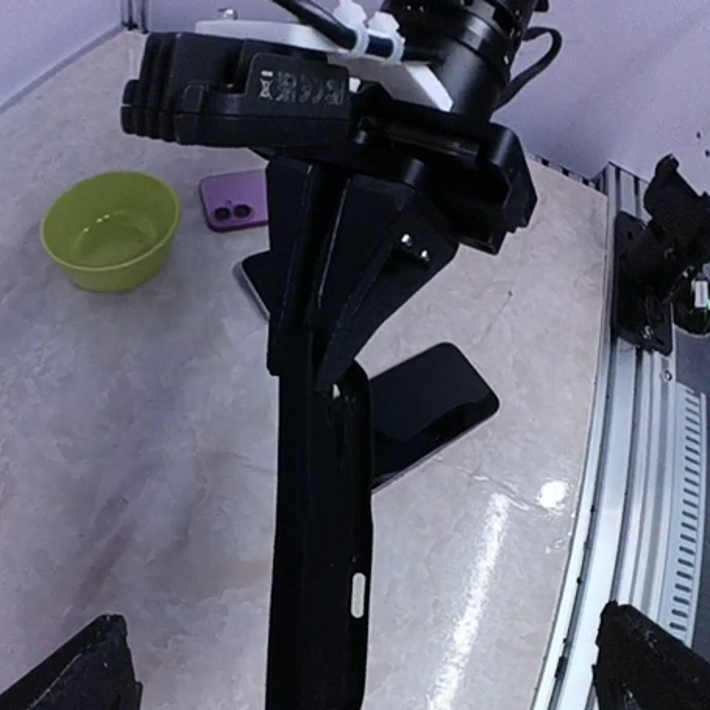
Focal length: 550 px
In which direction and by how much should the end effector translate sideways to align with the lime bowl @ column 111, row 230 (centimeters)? Left 20.8 cm
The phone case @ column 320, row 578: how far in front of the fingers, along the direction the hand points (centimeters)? 6.6 cm
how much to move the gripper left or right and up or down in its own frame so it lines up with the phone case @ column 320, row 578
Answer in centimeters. Left 1.3 cm, down 5.1 cm
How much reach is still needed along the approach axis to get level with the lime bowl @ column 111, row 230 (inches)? 14.7 in
